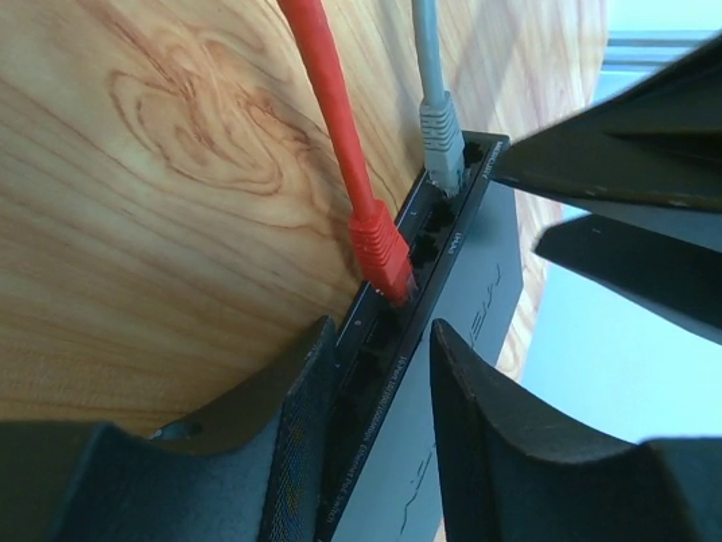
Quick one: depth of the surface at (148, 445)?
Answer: 4.1 centimeters
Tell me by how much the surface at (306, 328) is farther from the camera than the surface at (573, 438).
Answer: 7.5 centimeters
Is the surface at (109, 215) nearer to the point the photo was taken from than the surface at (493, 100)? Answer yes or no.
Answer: yes
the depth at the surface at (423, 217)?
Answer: 17.7 centimeters
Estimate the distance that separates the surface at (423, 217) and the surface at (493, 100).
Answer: 9.9 centimeters
